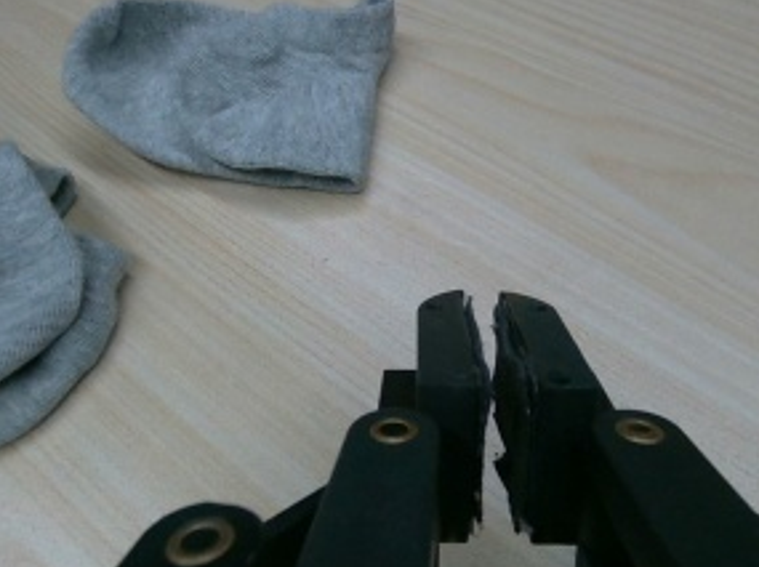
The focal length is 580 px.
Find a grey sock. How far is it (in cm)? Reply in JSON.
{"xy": [233, 91], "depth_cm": 18.1}
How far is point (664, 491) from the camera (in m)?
0.056
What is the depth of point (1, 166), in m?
0.166
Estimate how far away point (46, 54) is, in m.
0.209
